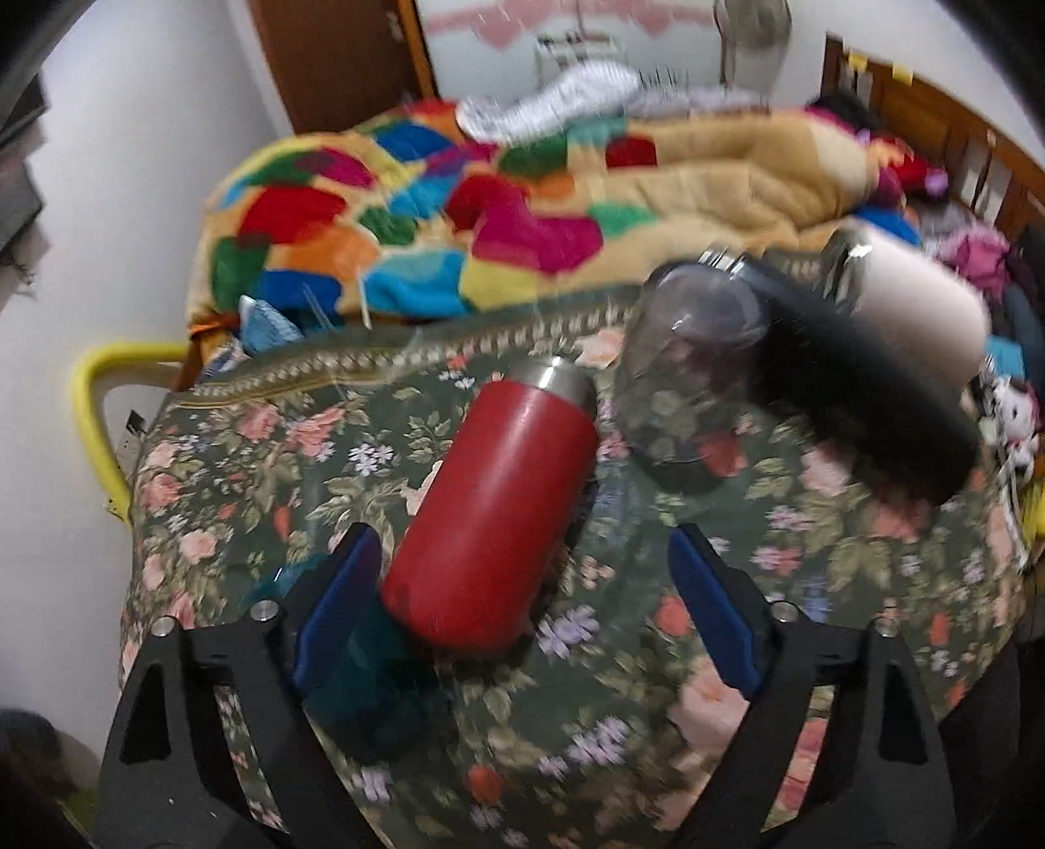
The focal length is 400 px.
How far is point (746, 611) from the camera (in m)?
0.069
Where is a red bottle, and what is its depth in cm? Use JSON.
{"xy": [481, 543], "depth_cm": 13.9}
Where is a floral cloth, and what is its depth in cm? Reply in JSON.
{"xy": [589, 744], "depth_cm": 13.7}
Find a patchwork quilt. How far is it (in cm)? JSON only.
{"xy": [397, 216], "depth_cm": 54.6}
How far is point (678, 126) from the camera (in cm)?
48.1
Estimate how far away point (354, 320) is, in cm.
40.9
